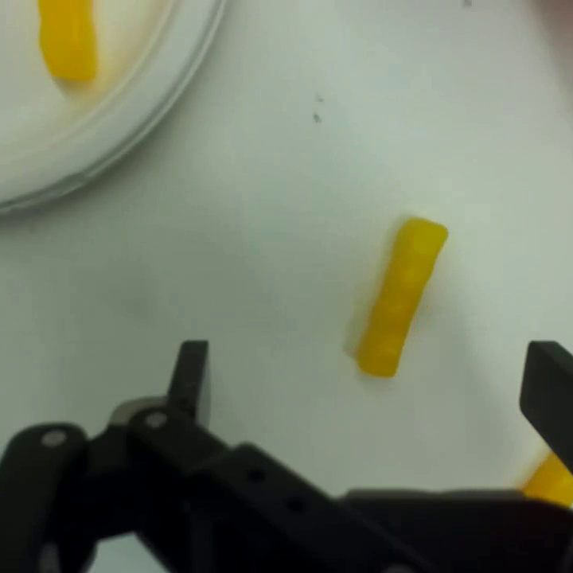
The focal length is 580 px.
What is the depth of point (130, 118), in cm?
15.7
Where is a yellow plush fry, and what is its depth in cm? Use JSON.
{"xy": [69, 44], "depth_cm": 15.9}
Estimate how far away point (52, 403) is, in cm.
20.0
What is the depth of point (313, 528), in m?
0.080
